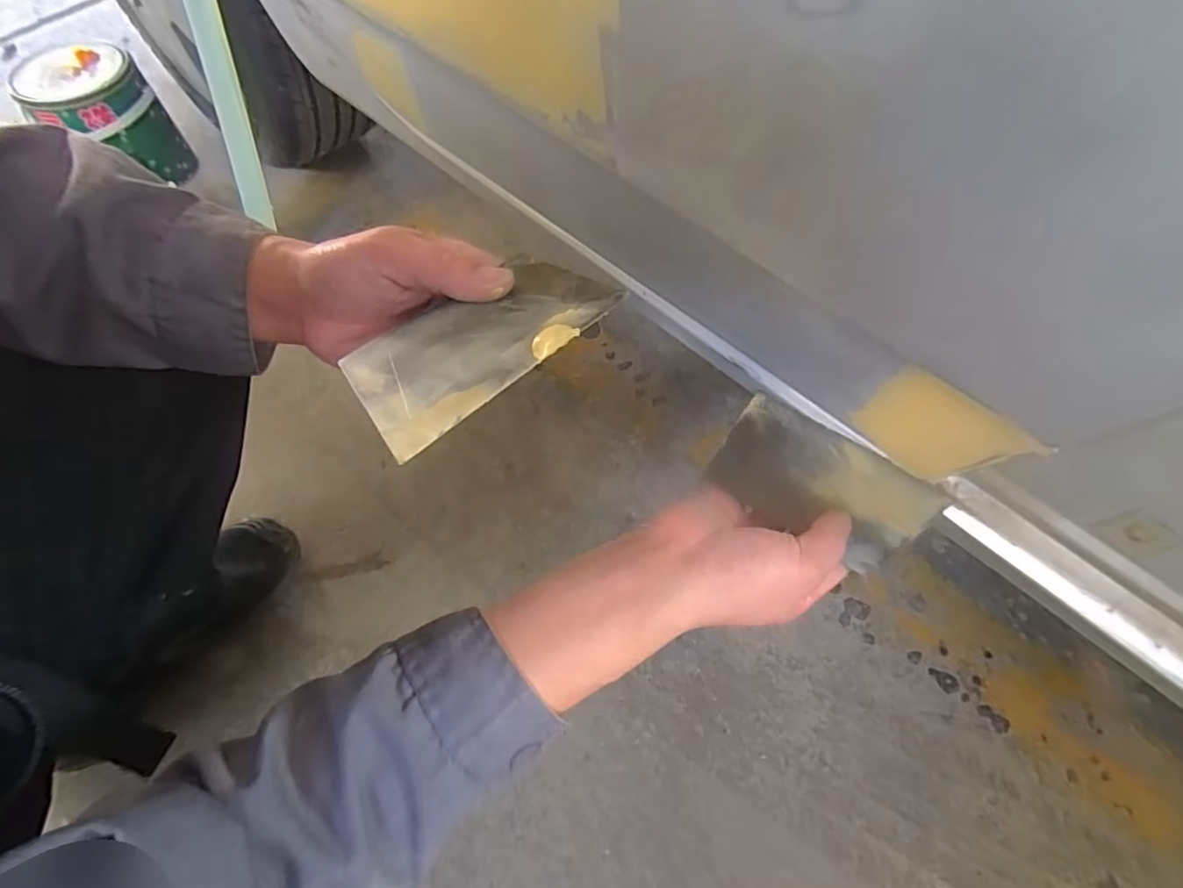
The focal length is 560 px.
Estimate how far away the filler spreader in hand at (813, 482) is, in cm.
34.6
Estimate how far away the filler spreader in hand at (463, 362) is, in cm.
24.9
